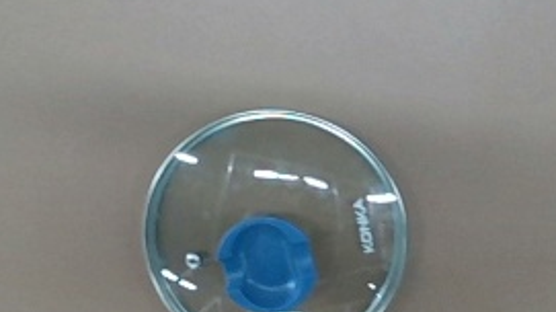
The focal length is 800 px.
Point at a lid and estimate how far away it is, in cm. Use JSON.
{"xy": [275, 261], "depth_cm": 46.6}
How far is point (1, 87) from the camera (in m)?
0.517
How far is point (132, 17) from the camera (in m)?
0.500
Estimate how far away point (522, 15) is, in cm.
47.9
